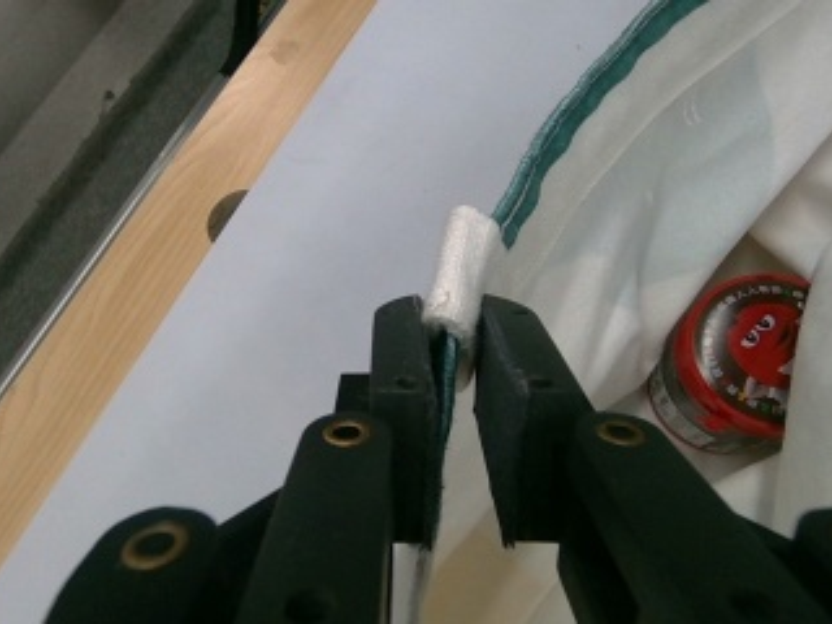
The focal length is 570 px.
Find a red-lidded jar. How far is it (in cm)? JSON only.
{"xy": [718, 380], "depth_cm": 21.5}
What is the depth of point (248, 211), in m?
0.38
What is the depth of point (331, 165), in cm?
38.0
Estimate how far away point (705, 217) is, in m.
0.20
